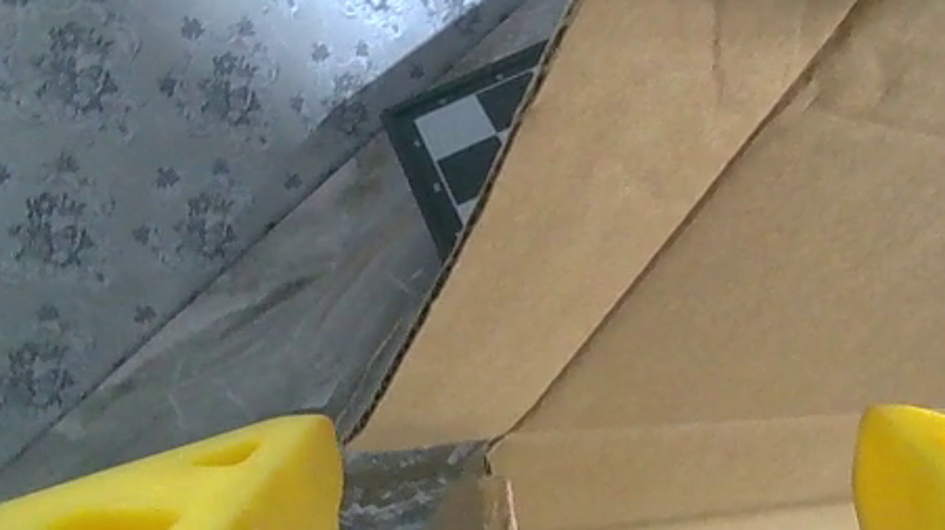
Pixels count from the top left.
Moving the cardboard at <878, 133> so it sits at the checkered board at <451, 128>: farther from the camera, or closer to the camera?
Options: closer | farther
farther
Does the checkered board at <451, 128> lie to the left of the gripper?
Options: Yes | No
Yes
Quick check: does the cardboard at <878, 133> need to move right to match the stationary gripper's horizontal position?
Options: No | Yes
No
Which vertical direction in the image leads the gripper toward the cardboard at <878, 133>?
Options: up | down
up
